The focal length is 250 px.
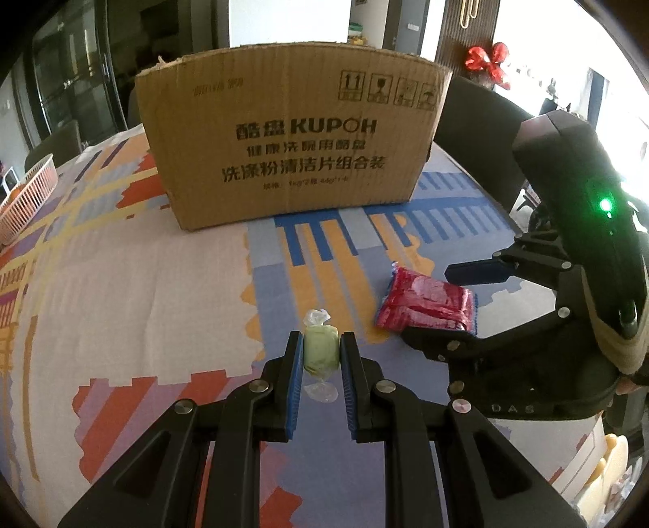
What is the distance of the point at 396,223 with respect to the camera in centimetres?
23.1

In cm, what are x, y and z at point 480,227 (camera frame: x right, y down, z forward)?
(18.1, -5.6, 24.0)

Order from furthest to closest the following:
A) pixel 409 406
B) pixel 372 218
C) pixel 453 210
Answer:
pixel 453 210, pixel 372 218, pixel 409 406

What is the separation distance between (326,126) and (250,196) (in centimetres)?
8.4

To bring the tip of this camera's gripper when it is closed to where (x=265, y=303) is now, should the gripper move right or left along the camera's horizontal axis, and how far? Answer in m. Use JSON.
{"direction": "left", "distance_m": 0.040}

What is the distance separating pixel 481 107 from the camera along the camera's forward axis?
479mm

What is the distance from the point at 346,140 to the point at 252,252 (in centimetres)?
11.7

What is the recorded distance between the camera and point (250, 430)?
0.056 meters

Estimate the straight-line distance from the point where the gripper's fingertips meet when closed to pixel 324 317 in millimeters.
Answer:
13

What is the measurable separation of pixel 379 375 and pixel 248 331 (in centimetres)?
10.3

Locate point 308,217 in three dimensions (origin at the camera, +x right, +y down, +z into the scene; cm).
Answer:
(-1.3, -5.4, 22.7)

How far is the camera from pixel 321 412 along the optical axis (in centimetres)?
13.4

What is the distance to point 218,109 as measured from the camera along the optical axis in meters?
0.125

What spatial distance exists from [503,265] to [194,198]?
0.774ft

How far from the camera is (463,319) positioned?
15.8cm

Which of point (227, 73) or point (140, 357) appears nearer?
point (227, 73)

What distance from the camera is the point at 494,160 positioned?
1.635 ft

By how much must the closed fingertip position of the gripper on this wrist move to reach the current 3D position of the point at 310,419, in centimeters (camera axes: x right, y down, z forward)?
(-0.6, 5.1, 0.1)

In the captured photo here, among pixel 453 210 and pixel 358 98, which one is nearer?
pixel 358 98

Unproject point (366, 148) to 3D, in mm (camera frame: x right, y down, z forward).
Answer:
(35, -102, 178)

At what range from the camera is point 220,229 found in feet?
0.699

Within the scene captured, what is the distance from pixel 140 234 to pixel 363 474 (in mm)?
282

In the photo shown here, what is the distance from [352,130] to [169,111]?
131mm

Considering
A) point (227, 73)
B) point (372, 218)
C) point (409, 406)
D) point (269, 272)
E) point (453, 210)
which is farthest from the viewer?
point (453, 210)

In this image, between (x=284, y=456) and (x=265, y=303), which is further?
(x=265, y=303)

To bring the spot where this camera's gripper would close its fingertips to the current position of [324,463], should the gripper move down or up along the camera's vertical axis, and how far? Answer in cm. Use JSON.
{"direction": "down", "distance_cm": 7.4}

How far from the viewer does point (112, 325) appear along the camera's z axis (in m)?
0.151
